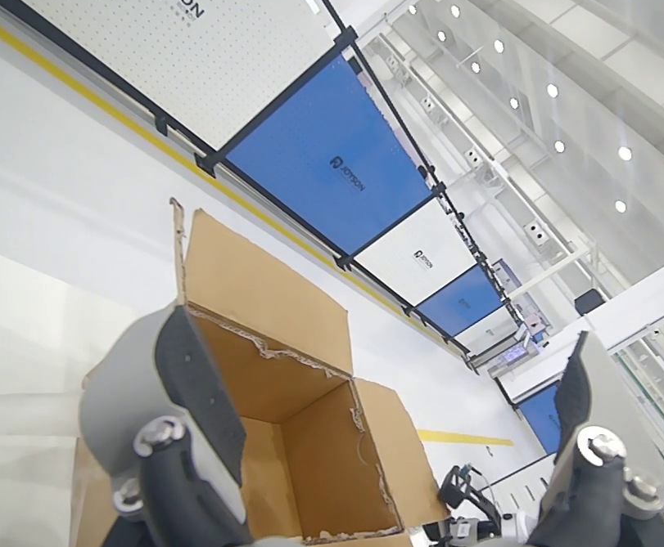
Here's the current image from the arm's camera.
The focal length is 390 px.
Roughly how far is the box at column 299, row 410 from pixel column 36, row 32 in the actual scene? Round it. 2.4 meters
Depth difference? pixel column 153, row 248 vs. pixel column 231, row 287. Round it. 1.3 meters
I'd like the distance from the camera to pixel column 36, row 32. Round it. 2.1 meters
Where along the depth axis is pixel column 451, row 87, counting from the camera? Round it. 6.4 meters
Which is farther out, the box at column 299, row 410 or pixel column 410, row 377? pixel column 410, row 377
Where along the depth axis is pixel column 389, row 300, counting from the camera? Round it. 4.0 meters
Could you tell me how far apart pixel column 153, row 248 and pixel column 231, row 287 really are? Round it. 1.5 meters
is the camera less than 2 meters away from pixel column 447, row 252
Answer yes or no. no
